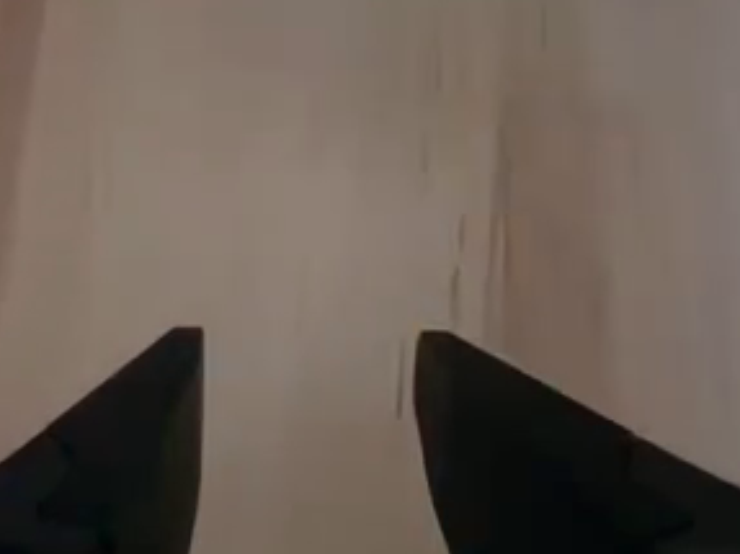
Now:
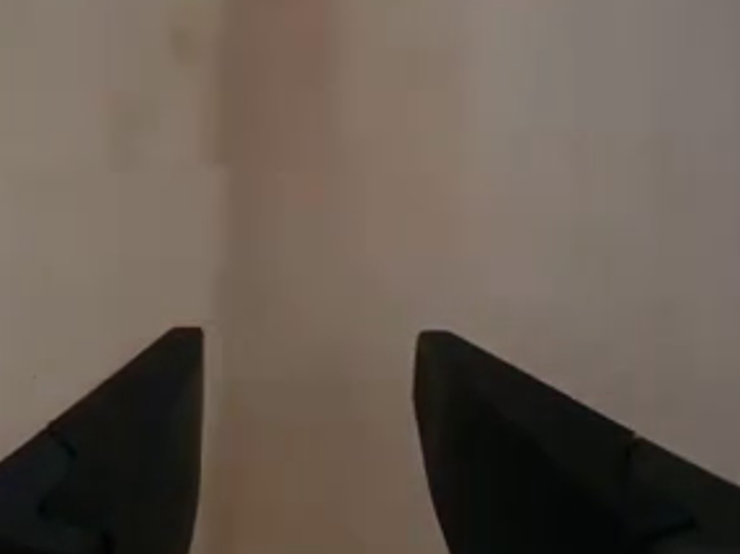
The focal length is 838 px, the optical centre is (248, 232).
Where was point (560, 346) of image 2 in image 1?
out of view
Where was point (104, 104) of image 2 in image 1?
[390, 353]
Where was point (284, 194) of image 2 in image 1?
hidden
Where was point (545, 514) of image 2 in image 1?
on the gripper
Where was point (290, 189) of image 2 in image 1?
hidden
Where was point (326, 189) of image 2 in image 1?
hidden
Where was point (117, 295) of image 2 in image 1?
[415, 547]
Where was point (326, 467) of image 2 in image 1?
out of view
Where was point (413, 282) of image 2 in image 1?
hidden
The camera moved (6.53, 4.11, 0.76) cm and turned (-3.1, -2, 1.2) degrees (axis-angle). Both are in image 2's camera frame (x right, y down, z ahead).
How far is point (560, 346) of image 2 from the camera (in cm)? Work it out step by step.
Same point in image 1: out of view, so can't triangulate
Depth by eye ≈ 14.4 cm
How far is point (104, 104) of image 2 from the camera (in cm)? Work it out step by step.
Same point in image 1: (390, 353)
Lens distortion: small
Without the rotation = (390, 353) rotated by (3.1, 2, -1.2) degrees = (421, 304)
Parallax in x = 421 - 104 = 317 px
Pixels from centre = 421 - 248 = 173 px
Depth = (focal length × move right - pixels from centre × move ahead) / parallax = (838 × 6.53 - 173 × 0.76) / 317 = (5472.14 - 131.48) / 317 = 5340.66 / 317 = 16.8 cm
